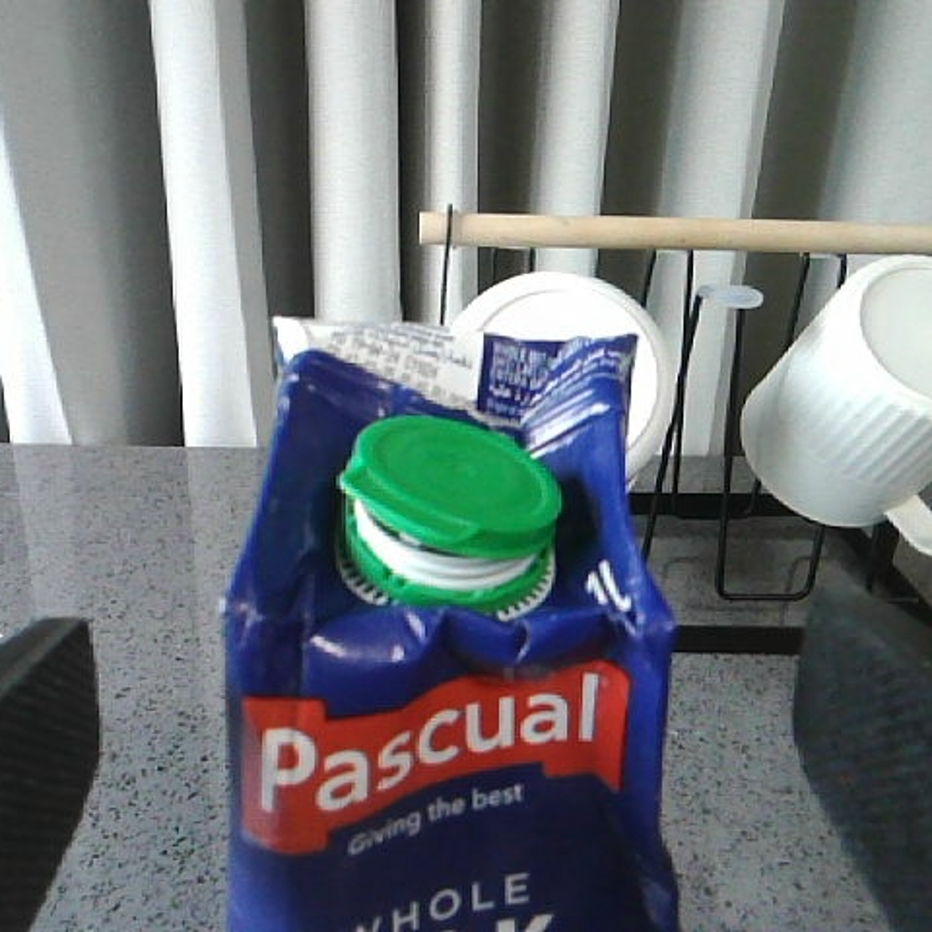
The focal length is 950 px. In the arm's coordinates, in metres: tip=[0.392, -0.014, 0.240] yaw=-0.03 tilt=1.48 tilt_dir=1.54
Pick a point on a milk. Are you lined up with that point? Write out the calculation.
Milk: at (459, 760)
Going straight down, the gripper lands at: (454, 843)
Error right in the picture ≈ 0.000 m
Error up in the picture ≈ 0.006 m
Picture right, in the arm's axes = (cos(yaw), sin(yaw)) = (cos(-0.03), sin(-0.03)) = (1.000, -0.030)
Picture up, in the arm's axes = (-sin(yaw), cos(yaw)) = (0.030, 1.000)
Move = error right * picture right + error up * picture up = 0.000 * (1.000, -0.030) + 0.006 * (0.030, 1.000) = (0.000, 0.006) m
New position = tip + move = (0.392, -0.014) + (0.000, 0.006) = (0.392, -0.008) m
Distance to move = sqrt(0.000^2 + 0.006^2) = 0.006 m
Lined up (within 0.02 m)? 0.006 < 0.02, so yes
